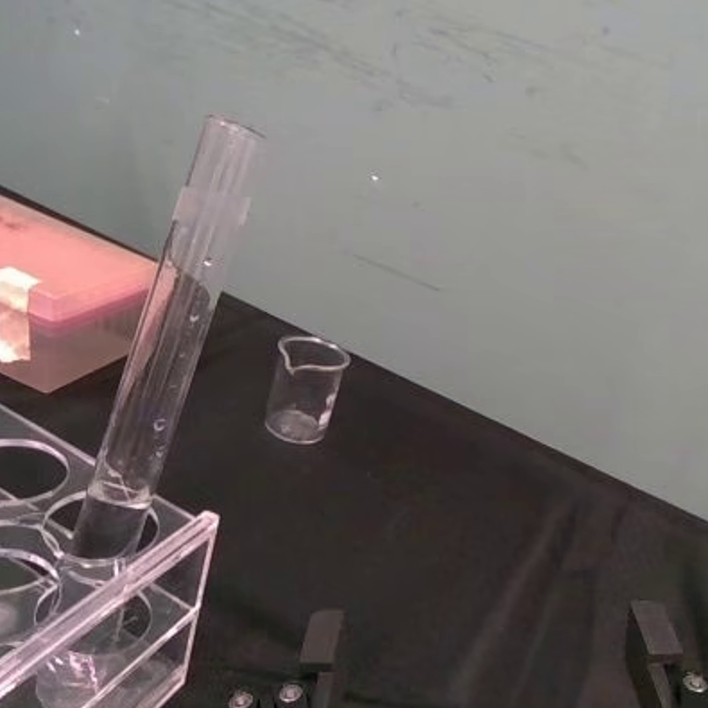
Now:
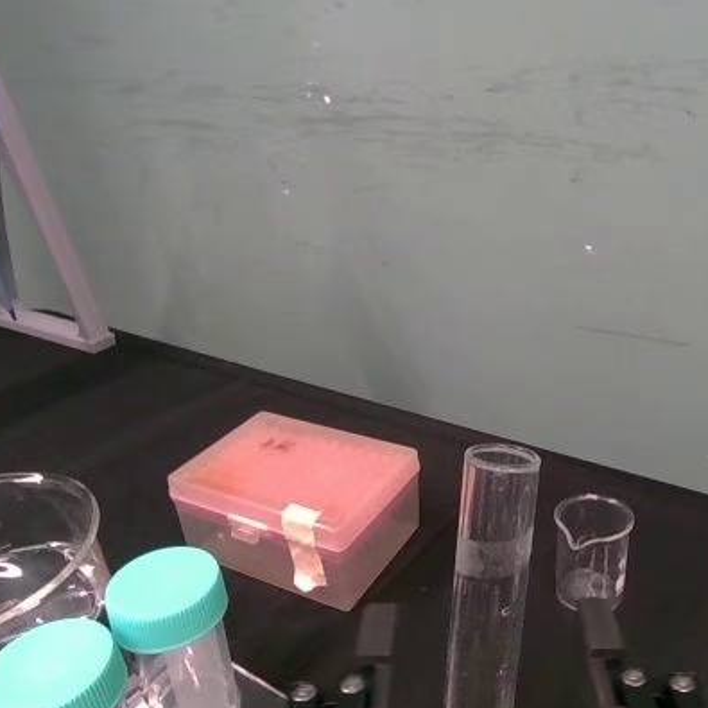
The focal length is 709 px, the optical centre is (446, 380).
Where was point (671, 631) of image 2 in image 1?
[359, 467]
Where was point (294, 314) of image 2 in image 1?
[54, 170]
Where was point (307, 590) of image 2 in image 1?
[5, 362]
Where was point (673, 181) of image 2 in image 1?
[461, 136]
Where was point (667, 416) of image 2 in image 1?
[408, 354]
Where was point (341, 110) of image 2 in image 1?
out of view
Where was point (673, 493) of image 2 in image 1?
[391, 377]
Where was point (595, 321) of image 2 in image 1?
[365, 250]
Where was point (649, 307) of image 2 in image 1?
[415, 247]
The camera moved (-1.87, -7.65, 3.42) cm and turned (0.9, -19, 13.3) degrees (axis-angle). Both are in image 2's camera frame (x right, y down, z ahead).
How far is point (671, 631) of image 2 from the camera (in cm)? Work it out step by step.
In image 1: (359, 467)
Lens distortion: small
Corrected for the turn = (359, 467) rotated by (-0.9, 19, -13.3) degrees = (619, 470)
Shift in y = 470 - 631 = -161 px
Pixels from centre = 470 - 380 = 90 px
Depth = (focal length · move down - pixels from centre · move ahead) / shift = (709 · (-7.65) - 90 · 3.42) / (-161) = (-5423.85 - 307.8) / (-161) = -5731.65 / (-161) = 35.6 cm
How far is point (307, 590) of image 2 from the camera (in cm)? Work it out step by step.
In image 1: (5, 362)
Lens distortion: small
Corrected for the turn = (5, 362) rotated by (-0.9, 19, -13.3) degrees = (290, 439)
Shift in y = 439 - 590 = -151 px
Pixels from centre = 439 - 380 = 59 px
Depth = (focal length · move down - pixels from centre · move ahead) / shift = (709 · (-7.65) - 59 · 3.42) / (-151) = (-5423.85 - 201.78) / (-151) = -5625.63 / (-151) = 37.3 cm
